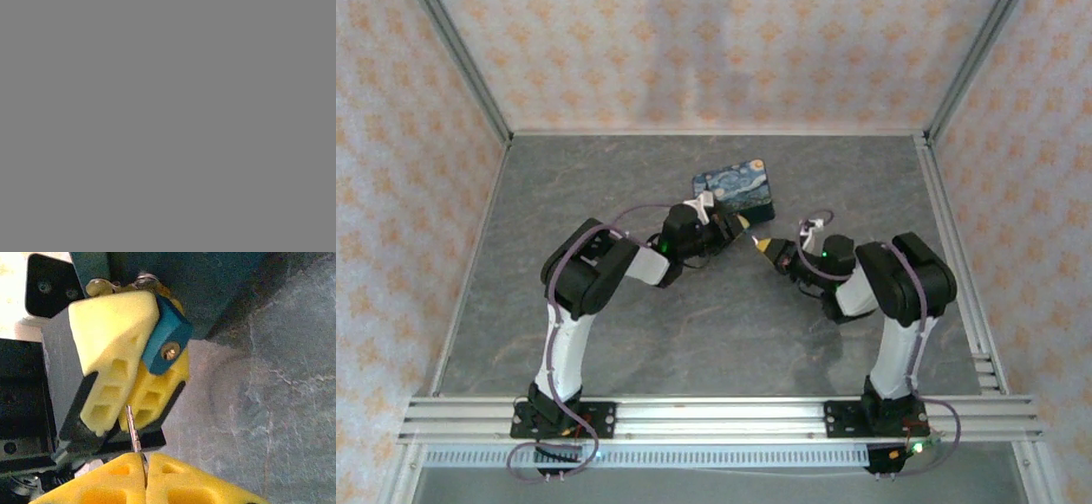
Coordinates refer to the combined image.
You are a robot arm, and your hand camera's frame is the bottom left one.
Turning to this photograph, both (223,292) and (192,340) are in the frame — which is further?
(192,340)

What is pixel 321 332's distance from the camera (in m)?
0.127

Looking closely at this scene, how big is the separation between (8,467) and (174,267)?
11.9 centimetres

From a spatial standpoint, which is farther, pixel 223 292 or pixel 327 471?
pixel 223 292

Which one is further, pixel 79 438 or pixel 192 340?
pixel 192 340

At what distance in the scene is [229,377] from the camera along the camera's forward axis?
0.623 ft

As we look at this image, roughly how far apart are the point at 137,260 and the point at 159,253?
1.0 cm

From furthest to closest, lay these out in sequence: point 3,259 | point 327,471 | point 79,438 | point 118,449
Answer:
point 3,259
point 118,449
point 79,438
point 327,471

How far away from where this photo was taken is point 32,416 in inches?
6.06

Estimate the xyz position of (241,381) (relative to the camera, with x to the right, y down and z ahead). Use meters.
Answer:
(0.041, 0.002, 0.176)

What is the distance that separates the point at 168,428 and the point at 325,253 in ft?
0.608

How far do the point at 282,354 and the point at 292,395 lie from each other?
0.067 ft

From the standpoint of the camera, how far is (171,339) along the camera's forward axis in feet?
0.393

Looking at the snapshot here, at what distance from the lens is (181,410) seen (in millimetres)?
252

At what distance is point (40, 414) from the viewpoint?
0.512ft

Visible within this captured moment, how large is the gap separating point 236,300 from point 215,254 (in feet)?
0.238

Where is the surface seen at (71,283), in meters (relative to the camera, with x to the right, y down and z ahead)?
(-0.064, -0.062, 0.197)

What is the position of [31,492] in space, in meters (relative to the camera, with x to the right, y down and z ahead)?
(-0.094, 0.079, 0.213)

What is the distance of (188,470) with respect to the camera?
82 millimetres

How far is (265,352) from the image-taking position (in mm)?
159

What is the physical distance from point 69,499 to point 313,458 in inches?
3.79

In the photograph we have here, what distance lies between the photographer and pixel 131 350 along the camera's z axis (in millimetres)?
123

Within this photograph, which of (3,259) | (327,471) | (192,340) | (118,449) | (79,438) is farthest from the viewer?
(3,259)
